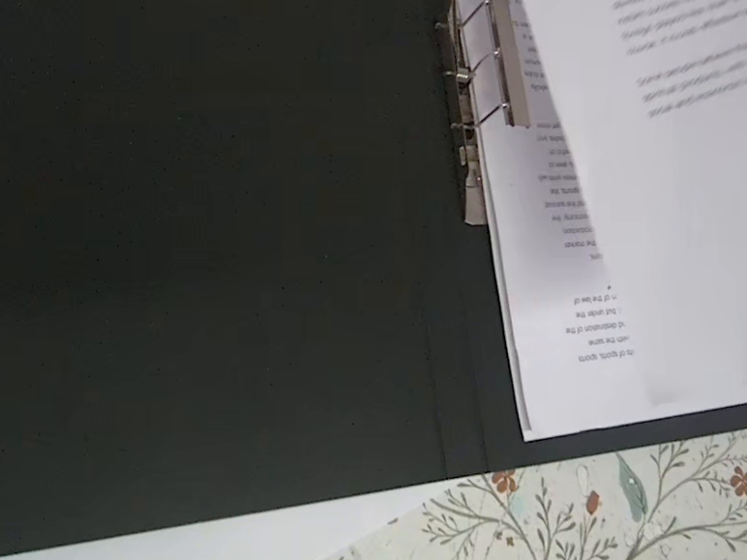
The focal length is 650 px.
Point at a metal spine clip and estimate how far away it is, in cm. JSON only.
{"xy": [514, 99], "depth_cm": 31.0}
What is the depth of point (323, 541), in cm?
25.6
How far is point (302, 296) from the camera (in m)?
0.27
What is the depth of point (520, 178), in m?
0.31
